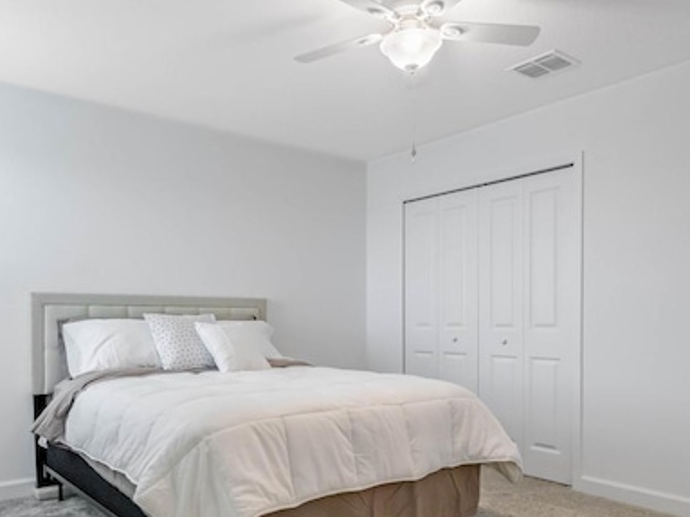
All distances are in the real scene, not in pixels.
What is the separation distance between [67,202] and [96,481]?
5.95 ft

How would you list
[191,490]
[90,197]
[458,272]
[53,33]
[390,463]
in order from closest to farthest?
[191,490] → [390,463] → [53,33] → [90,197] → [458,272]

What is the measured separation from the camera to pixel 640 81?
3.56 meters

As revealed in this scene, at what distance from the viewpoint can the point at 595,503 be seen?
337cm

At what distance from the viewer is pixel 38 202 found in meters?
3.68

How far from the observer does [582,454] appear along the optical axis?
3.64 m

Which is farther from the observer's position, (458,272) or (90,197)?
(458,272)

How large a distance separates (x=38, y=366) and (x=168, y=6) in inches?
84.0

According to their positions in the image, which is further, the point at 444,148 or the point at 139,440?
the point at 444,148

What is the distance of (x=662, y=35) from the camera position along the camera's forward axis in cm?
306

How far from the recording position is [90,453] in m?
2.64

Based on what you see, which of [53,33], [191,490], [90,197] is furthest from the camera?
[90,197]

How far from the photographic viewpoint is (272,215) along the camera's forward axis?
478 cm

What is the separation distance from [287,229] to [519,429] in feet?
7.46

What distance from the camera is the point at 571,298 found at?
381cm

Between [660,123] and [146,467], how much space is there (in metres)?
3.13

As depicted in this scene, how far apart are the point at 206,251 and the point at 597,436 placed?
2.83 m

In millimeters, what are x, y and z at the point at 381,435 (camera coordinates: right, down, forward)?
(148, 727, 2468)

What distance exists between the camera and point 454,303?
15.1ft

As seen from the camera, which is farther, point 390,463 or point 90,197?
point 90,197

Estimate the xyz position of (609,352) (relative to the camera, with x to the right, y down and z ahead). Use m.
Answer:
(1.54, 0.55, 3.56)

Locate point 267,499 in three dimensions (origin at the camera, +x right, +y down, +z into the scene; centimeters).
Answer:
(-27, 83, 205)

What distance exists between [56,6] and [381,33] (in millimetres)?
1389
